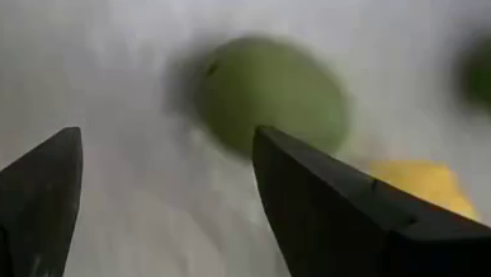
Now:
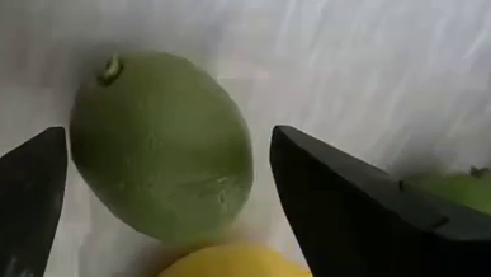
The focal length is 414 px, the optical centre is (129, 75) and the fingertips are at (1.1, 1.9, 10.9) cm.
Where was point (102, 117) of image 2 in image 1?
[221, 100]
